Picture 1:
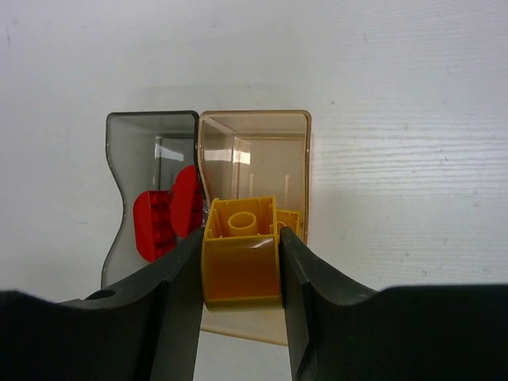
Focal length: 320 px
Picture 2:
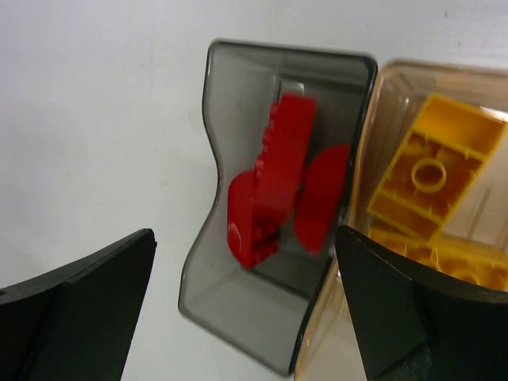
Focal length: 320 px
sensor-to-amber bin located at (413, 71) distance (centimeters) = 11.0
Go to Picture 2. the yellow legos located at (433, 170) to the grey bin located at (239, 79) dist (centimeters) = 10.6
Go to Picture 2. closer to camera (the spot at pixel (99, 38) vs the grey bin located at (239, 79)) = grey bin located at (239, 79)
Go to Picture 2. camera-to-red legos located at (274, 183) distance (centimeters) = 17.4
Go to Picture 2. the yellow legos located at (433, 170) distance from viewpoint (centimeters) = 13.4
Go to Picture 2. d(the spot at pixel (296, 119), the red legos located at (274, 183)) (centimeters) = 3.6
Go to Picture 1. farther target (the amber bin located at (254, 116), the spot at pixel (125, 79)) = spot at pixel (125, 79)
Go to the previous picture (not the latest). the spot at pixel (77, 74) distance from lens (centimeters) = 33.0
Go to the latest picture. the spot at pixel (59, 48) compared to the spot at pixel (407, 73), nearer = spot at pixel (407, 73)
